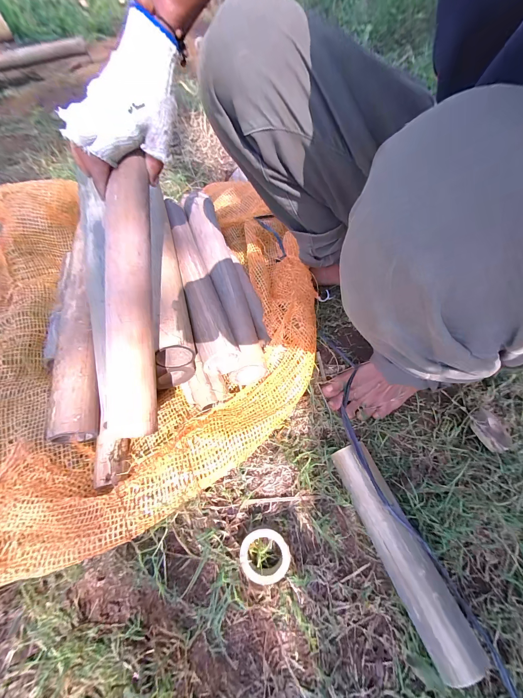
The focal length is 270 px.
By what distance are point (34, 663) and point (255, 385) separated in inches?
18.68

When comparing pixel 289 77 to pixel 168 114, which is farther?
pixel 168 114

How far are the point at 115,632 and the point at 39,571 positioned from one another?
5.27 inches

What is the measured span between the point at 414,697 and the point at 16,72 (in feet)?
8.839

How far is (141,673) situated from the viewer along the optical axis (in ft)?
1.090

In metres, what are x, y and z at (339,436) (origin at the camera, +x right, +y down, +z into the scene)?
(0.131, 0.148, 0.461)

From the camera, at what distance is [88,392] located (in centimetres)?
42.8

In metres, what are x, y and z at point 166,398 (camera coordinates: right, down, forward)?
(-0.172, 0.089, 0.493)

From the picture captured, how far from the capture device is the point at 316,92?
27.2 cm

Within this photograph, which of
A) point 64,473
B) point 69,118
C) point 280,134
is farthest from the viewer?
point 64,473

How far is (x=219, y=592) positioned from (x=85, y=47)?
257.4cm

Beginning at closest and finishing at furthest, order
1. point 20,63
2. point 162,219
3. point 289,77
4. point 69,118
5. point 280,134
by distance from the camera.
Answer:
point 289,77, point 280,134, point 69,118, point 162,219, point 20,63

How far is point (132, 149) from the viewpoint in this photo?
1.104 feet

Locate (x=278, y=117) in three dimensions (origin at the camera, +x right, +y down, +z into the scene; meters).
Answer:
(0.017, -0.235, 0.277)

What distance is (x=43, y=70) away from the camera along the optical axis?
1558 millimetres

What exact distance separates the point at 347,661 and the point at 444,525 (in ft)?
0.667

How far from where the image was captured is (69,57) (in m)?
1.550

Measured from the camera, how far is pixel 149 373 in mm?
320

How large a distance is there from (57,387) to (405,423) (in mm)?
557

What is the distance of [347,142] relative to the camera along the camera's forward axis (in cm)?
30.0

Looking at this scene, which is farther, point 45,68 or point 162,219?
point 45,68

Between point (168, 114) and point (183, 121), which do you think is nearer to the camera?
point (168, 114)

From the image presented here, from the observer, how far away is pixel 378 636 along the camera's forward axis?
0.331 meters
